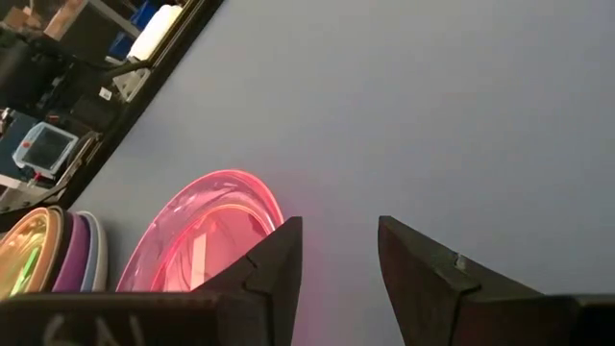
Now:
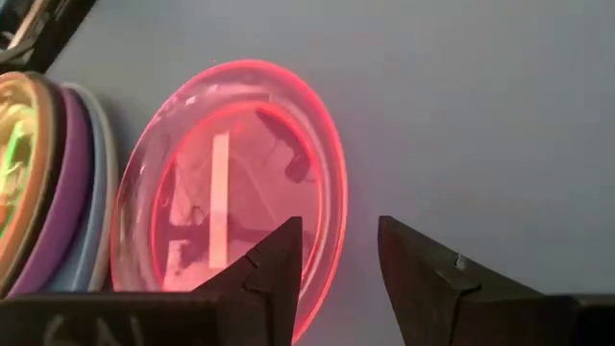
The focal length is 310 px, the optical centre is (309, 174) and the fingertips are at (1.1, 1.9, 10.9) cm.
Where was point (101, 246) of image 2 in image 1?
out of view
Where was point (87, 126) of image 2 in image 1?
[87, 243]
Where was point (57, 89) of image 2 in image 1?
[70, 217]
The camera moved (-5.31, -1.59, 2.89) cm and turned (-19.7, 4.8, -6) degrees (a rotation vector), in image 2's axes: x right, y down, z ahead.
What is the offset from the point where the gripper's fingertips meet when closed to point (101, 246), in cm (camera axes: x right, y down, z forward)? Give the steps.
In image 1: out of view, so can't triangulate
Estimated depth ≈ 17.9 cm
Right of the camera ≈ -12.2 cm
Down from the camera ≈ 4.2 cm
Offset = (right, down, depth) - fingertips = (-12.2, 4.2, 17.9) - (1.1, 1.9, 10.9) = (-13.3, 2.3, 7.0) cm
Between the fingers? no
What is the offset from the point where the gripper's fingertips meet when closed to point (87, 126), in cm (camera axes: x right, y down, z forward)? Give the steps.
In image 1: (87, 243)
Lens distortion: small
Corrected for the turn = (87, 243) rotated by (19.7, -4.8, 6) degrees = (45, 110)
Shift in x = 45 - 87 = -42 px
Pixels from centre = 45 - 309 = -264 px
Depth = (focal length × move right - pixels from centre × move ahead) / shift = (310 × (-5.31) - (-264) × 2.89) / (-42) = (-1646.1 - (-762.96)) / (-42) = -883.14 / (-42) = 21.0 cm
Right of the camera ≈ -15.2 cm
Down from the camera ≈ -3.3 cm
Offset = (right, down, depth) - fingertips = (-15.2, -3.3, 21.0) - (1.1, 1.9, 10.9) = (-16.3, -5.2, 10.1) cm
Between the fingers? no
